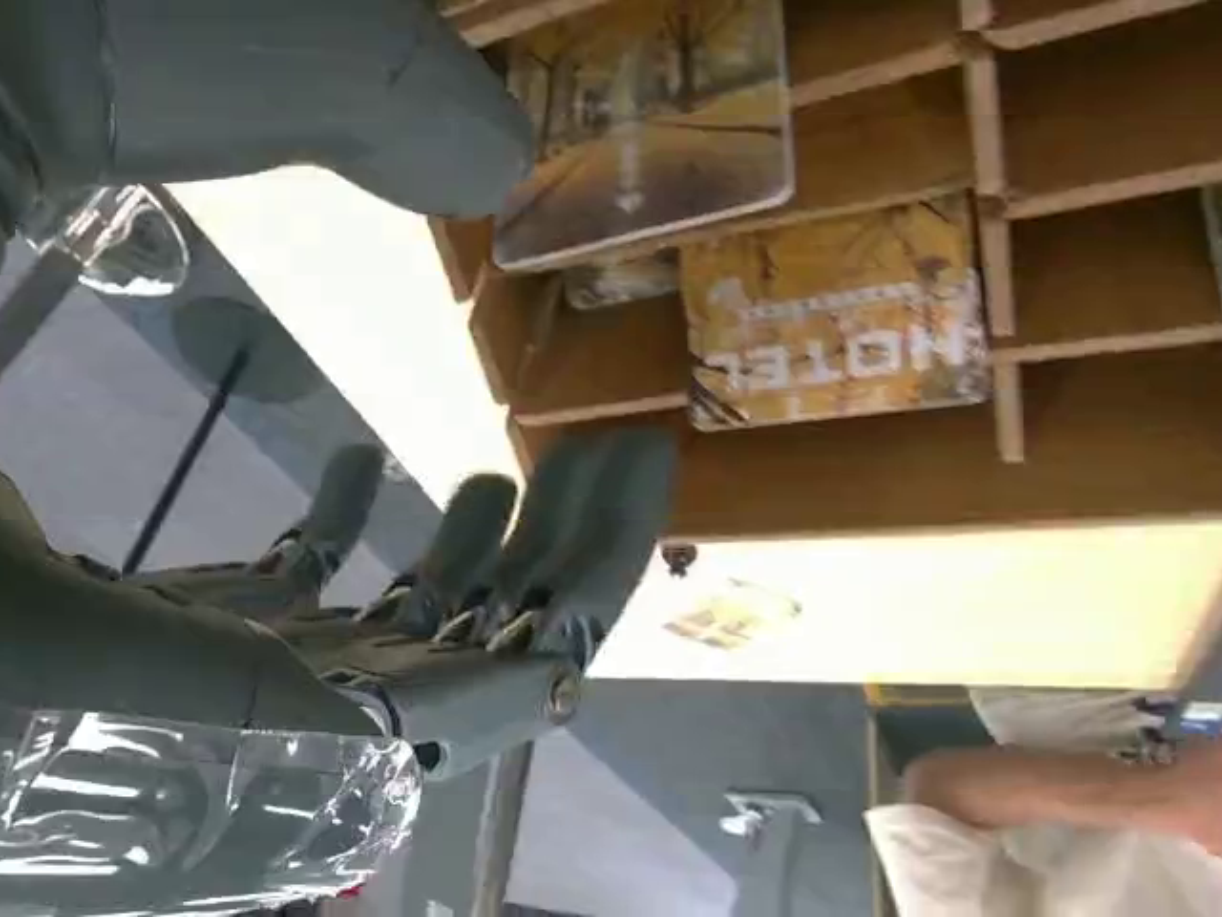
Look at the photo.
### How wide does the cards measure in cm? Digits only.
5.3

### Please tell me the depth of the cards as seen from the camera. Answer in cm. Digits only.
15.6

